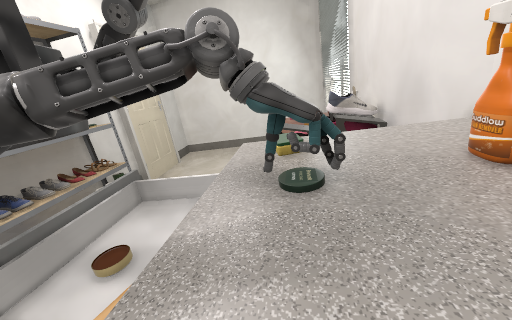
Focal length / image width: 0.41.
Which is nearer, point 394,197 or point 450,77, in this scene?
point 394,197

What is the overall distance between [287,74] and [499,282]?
3886mm

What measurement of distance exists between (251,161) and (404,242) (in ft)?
1.167

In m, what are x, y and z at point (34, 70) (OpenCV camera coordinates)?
(-0.256, -0.104, 0.256)

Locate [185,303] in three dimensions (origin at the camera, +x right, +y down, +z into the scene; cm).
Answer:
(-6.2, 12.7, 19.5)

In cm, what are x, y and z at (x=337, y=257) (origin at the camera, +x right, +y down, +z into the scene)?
(8.0, 9.5, 21.6)

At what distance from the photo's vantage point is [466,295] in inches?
6.43

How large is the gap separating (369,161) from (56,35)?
282.6 cm

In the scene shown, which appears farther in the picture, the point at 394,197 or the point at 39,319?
the point at 39,319

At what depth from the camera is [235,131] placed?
4.219 m

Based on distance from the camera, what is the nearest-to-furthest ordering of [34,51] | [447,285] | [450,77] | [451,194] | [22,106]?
[447,285] → [22,106] → [451,194] → [34,51] → [450,77]

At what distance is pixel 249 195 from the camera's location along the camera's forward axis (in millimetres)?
367

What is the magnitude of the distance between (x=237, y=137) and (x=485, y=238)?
411.6 cm

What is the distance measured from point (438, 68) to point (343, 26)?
1.370 m

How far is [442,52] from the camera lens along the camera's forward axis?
665 millimetres

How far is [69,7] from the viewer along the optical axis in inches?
91.91

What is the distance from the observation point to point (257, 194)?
0.366 metres

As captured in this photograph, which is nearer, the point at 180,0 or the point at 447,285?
the point at 447,285

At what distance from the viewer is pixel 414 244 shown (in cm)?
21.6

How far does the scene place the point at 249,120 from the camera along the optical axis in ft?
13.453

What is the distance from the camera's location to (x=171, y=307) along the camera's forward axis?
194 mm

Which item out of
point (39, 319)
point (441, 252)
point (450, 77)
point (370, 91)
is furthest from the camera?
point (370, 91)

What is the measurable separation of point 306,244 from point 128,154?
126.48 inches
